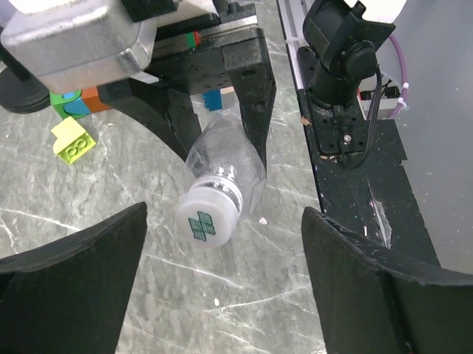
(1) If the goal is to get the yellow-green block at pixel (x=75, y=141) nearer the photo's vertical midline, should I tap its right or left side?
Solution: Left.
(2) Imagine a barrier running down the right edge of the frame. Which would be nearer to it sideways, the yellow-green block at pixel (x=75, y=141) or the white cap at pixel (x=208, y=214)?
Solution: The white cap.
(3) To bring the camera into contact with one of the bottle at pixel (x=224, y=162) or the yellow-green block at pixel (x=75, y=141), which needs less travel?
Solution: The bottle.
